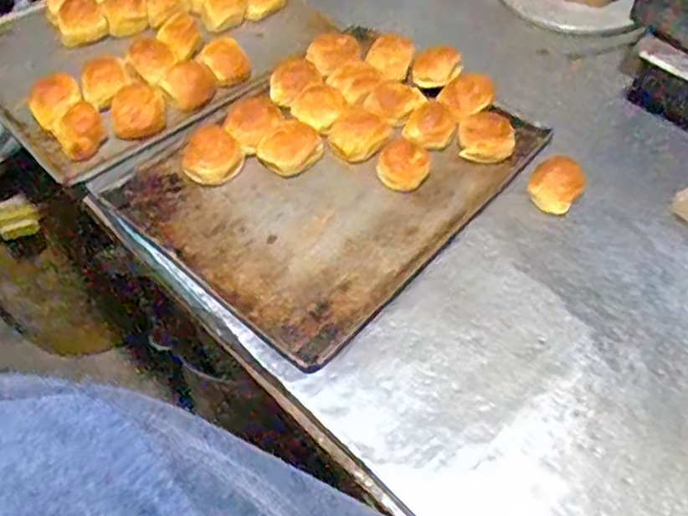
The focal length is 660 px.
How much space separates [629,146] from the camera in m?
0.821

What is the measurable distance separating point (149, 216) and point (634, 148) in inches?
23.11

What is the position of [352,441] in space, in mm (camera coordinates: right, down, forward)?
(8, 163, 588)

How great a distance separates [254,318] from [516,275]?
0.920 ft

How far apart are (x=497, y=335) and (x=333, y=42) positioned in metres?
0.462

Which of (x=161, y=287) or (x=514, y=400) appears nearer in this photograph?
(x=514, y=400)

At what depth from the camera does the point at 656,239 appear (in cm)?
73.9

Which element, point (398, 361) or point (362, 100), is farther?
point (362, 100)

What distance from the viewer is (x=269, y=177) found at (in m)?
0.772

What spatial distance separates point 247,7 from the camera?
933mm

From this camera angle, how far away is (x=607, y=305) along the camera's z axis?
27.13 inches

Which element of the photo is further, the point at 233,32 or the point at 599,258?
the point at 233,32

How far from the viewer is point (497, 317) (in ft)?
2.211

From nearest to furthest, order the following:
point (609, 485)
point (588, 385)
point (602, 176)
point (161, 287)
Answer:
1. point (609, 485)
2. point (588, 385)
3. point (161, 287)
4. point (602, 176)

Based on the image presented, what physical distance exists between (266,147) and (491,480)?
1.444 feet

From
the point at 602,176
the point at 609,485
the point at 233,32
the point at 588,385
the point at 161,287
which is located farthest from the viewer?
the point at 233,32

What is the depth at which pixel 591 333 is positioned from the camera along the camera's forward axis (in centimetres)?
66.7

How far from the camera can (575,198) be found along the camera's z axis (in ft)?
2.532

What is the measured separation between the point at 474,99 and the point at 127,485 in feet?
2.549

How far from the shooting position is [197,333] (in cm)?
66.7

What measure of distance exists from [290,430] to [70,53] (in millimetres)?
596

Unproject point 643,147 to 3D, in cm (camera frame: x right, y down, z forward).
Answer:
(37.0, -13.7, 81.7)

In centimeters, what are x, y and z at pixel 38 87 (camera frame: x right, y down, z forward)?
(-37.1, -20.7, 80.5)
